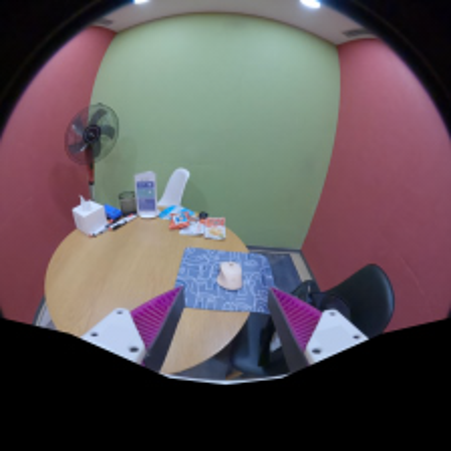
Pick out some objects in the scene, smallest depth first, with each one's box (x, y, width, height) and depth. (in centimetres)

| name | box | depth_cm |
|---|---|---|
| beige computer mouse | [217, 262, 25, 28] | 48.1 |
| blue patterned placemat | [175, 248, 99, 66] | 53.1 |
| black chair | [230, 312, 60, 65] | 54.0 |
| white tissue box | [72, 201, 35, 35] | 54.8 |
| blue box | [105, 203, 18, 16] | 68.1 |
| white sign stand | [135, 171, 24, 46] | 69.7 |
| snack packet | [179, 221, 26, 15] | 72.6 |
| snack packet | [169, 211, 20, 19] | 72.8 |
| snack packet | [203, 217, 23, 23] | 75.0 |
| white chair | [157, 167, 32, 40] | 120.8 |

